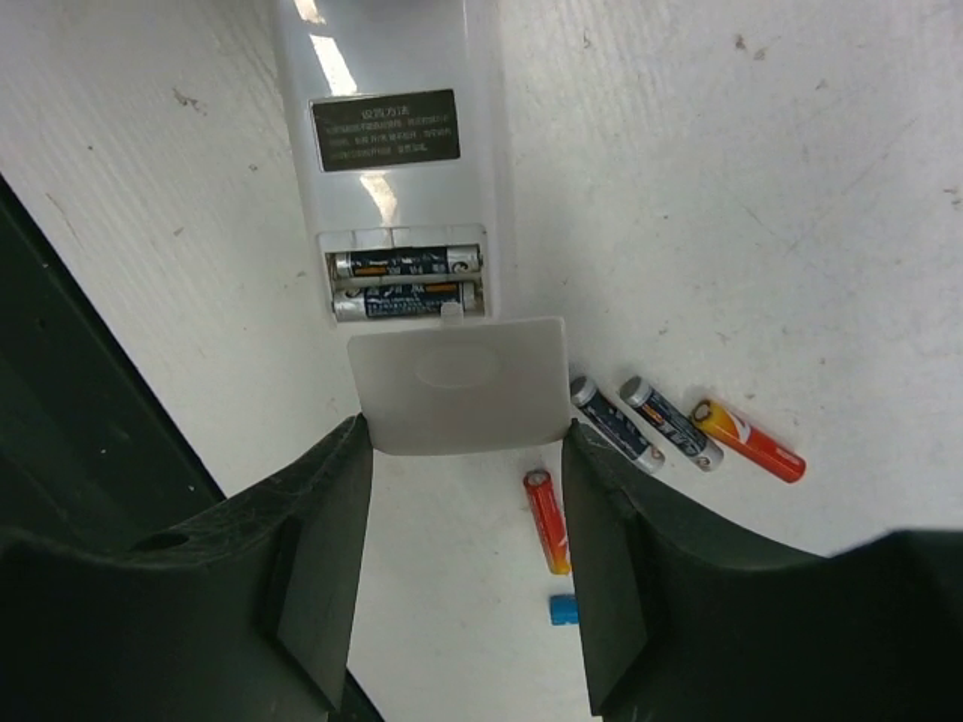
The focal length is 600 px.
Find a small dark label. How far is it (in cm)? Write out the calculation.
Location: (388, 128)
Endpoints: (318, 137), (457, 123)
Span in pixels = √((457 − 318)² + (137 − 123)²) = 140 px
Actual span ≈ 3.7 cm
Depth = focal length × actual span ÷ span in pixels = 600 × 3.7 ÷ 140 = 15.9 cm
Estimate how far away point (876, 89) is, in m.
0.159
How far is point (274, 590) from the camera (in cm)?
7.2
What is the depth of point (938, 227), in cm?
17.3
